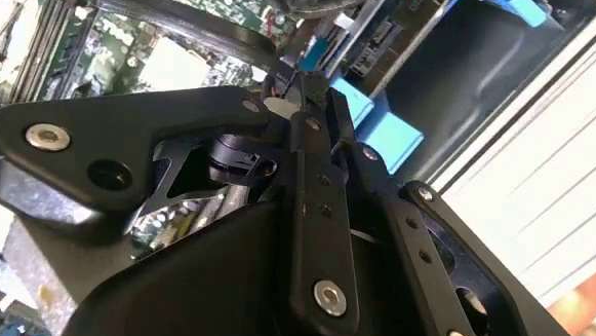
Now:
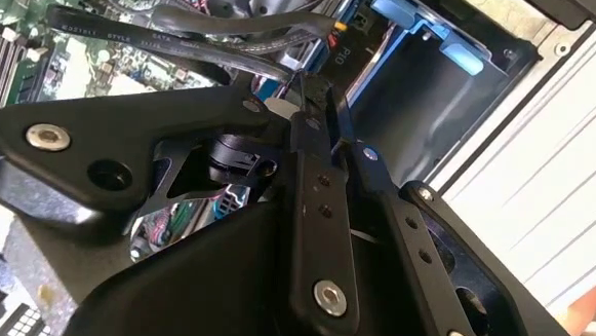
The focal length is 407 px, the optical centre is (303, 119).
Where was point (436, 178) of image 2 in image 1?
[491, 124]
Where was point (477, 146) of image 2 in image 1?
[533, 93]
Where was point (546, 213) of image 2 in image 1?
[562, 193]
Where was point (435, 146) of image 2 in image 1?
[485, 101]
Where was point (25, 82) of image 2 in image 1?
[71, 40]
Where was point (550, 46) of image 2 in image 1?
out of view
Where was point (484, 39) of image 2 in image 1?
out of view
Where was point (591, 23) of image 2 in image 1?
out of view
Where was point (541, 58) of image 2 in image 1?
out of view
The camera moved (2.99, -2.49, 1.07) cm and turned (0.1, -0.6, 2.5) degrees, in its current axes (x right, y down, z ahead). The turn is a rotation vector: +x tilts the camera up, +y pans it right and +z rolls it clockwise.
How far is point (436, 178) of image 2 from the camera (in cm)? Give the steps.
In image 1: (491, 124)
Lens distortion: small
With the camera's turn undone = (491, 124) rotated by (-0.1, 0.6, -2.5) degrees = (496, 116)
Disparity in y = 116 − 178 = -62 px
Pixels from centre = 116 − 119 = -3 px
Depth = (focal length × move down − pixels from centre × move ahead) ÷ disparity = (407 × (-2.49) − (-3) × 1.07) ÷ (-62) = (-1013.43 − (-3.21)) ÷ (-62) = -1010.22 ÷ (-62) = 16.3 cm
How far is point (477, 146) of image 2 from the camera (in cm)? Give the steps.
In image 1: (533, 93)
Lens distortion: small
With the camera's turn undone = (533, 93) rotated by (-0.1, 0.6, -2.5) degrees = (537, 83)
Disparity in y = 83 − 146 = -63 px
Pixels from centre = 83 − 119 = -36 px
Depth = (focal length × move down − pixels from centre × move ahead) ÷ disparity = (407 × (-2.49) − (-36) × 1.07) ÷ (-63) = (-1013.43 − (-38.52)) ÷ (-63) = -974.91 ÷ (-63) = 15.5 cm
